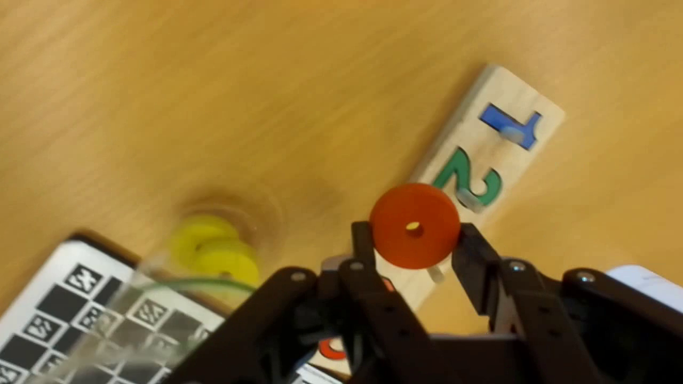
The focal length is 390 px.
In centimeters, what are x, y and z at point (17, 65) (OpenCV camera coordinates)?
(-14.5, -5.7, 17.4)

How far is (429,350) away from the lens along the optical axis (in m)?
0.08

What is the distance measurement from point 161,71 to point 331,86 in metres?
0.08

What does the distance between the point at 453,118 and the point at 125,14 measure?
166 millimetres

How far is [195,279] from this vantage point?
0.23 meters

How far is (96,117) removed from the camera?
0.19 meters

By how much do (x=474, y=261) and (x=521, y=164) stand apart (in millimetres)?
106

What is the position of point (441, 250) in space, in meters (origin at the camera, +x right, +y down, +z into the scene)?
(0.041, 0.023, 0.162)

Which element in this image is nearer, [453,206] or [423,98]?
[453,206]

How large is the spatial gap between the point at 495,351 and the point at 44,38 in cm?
21.3

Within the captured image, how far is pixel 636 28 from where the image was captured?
0.21m

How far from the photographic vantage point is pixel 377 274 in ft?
0.40

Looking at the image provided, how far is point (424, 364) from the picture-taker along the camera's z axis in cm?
7.6

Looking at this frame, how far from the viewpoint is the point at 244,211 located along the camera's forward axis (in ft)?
0.73

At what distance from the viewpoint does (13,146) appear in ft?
0.62

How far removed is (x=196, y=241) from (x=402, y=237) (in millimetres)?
117

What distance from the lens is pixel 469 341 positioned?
0.312ft

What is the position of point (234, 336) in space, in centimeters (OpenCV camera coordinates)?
(-2.6, 3.4, 9.3)

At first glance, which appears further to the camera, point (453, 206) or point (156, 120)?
point (156, 120)

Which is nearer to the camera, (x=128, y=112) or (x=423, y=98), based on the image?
(x=128, y=112)

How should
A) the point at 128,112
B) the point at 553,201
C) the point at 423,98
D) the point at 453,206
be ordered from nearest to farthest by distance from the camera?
the point at 453,206 < the point at 128,112 < the point at 423,98 < the point at 553,201

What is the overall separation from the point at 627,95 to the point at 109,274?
12.34 inches

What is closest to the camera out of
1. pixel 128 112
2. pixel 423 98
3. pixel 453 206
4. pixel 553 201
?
pixel 453 206
